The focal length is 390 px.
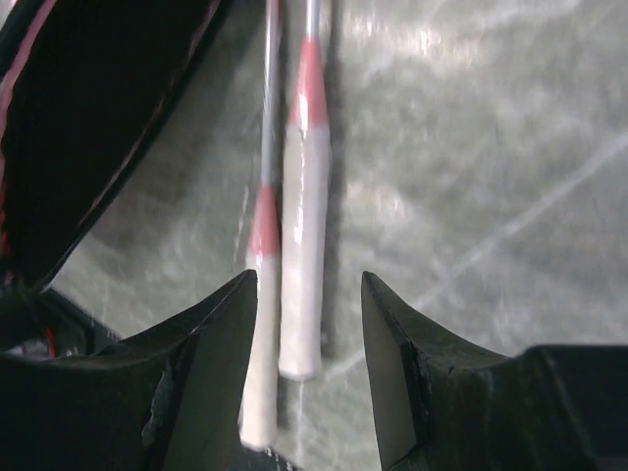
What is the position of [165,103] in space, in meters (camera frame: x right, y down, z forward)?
(-0.101, -0.084, 0.248)

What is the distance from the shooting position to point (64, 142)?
21.5 centimetres

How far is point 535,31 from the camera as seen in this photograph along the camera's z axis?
17.0cm

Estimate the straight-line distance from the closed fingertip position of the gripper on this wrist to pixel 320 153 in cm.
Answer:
8.9

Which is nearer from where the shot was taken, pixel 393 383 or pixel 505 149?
pixel 393 383

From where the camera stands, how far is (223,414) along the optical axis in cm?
10.1

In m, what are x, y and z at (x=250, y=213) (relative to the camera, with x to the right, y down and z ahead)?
(-0.050, -0.014, 0.270)

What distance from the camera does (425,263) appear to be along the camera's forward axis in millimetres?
222

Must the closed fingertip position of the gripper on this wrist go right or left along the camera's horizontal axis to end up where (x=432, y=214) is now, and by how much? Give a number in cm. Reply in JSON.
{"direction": "right", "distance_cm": 6.6}

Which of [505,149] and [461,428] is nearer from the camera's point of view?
[461,428]

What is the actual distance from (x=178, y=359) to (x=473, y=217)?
17.3 cm

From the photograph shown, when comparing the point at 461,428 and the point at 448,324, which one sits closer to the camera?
the point at 461,428

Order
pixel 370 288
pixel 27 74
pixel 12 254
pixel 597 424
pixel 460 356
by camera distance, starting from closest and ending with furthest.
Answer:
pixel 597 424 < pixel 460 356 < pixel 370 288 < pixel 27 74 < pixel 12 254

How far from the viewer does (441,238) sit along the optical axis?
21.4cm

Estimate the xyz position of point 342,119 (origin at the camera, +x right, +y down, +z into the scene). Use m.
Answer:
(0.012, -0.066, 0.222)

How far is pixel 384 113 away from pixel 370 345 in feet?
0.449

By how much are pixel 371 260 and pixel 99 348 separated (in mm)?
337

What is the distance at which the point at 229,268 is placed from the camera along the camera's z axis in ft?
0.967

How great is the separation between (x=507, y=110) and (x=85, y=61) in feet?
0.707

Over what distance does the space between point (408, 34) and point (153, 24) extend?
0.455 ft

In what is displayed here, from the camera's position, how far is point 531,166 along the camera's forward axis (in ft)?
0.605

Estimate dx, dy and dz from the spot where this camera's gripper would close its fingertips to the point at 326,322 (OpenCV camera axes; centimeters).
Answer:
(0.9, 4.3, 11.7)

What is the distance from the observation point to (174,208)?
0.305 meters

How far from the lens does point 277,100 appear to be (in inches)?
9.25

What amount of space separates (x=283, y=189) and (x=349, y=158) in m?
0.051

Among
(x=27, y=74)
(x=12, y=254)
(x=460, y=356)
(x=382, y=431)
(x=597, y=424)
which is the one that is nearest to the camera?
(x=597, y=424)

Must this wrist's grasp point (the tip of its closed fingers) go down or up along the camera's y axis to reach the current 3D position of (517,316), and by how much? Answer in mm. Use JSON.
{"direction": "down", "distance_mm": 26}
